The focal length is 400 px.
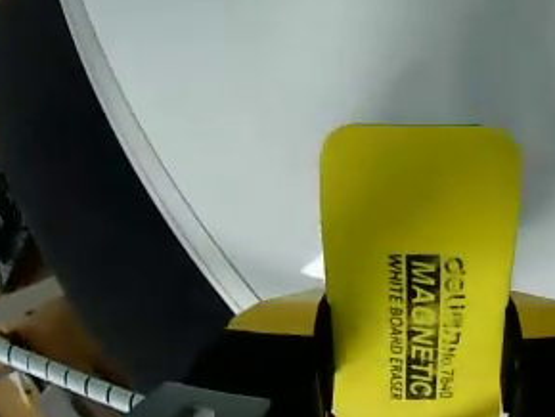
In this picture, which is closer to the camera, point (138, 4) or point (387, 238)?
point (387, 238)

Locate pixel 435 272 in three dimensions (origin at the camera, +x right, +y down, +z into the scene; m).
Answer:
(0.034, 0.015, 0.084)

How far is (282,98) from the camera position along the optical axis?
16.9cm

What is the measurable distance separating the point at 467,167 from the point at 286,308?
0.05 m

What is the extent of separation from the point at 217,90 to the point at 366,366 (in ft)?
0.44

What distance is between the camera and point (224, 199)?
0.620ft

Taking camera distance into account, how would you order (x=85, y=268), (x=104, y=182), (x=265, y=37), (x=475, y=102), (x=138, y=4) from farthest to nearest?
(x=85, y=268) > (x=104, y=182) > (x=138, y=4) > (x=265, y=37) > (x=475, y=102)

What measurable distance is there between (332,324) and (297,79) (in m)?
0.11

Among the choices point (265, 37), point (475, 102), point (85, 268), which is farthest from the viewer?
point (85, 268)

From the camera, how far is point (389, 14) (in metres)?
0.14

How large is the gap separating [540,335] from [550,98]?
10.7 cm

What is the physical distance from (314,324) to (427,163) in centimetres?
4.4

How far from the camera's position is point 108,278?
9.17 inches

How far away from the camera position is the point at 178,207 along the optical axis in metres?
0.20

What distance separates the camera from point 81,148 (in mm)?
222

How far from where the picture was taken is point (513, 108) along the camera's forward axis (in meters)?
0.14

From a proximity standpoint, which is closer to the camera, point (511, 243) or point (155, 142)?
point (511, 243)

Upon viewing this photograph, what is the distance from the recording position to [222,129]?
18.2cm

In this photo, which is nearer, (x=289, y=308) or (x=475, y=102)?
(x=289, y=308)

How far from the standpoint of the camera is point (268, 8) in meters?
0.16

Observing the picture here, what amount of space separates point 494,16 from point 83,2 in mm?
231

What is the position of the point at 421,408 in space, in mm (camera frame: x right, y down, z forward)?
(32, 54, 92)

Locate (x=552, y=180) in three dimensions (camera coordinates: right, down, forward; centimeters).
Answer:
(10.9, -0.8, 13.5)
